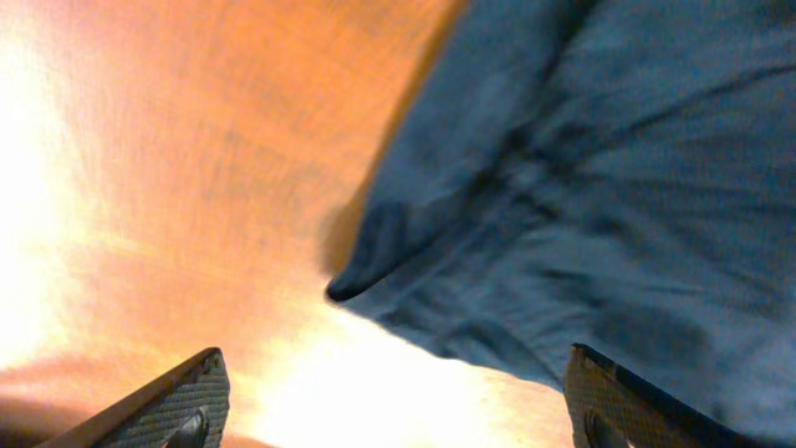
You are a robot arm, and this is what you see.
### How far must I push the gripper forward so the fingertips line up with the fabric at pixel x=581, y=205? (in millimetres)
Approximately 103 millimetres.

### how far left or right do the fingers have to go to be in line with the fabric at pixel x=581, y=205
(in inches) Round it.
About 3 inches right.

